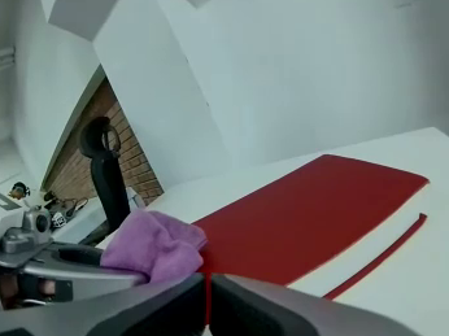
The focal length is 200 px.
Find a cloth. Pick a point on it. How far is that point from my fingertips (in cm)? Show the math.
Where the fingertips would meet: at (200, 264), depth ≈ 10.7 cm
Cloth: at (152, 243), depth ≈ 17.4 cm
Ahead = object depth − fingertip depth = 17.4 − 10.7 = 6.7 cm
Right of the fingertips ≈ -5.0 cm
Down from the fingertips ≈ 1.4 cm
Straight-line distance = √(ahead² + right² + down²) = √(6.7² + (-5.0)² + 1.4²) = 8.5 cm
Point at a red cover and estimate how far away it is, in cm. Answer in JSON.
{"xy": [284, 230], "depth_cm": 17.7}
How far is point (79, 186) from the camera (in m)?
2.103
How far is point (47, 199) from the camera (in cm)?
328.8
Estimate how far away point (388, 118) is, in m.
0.438
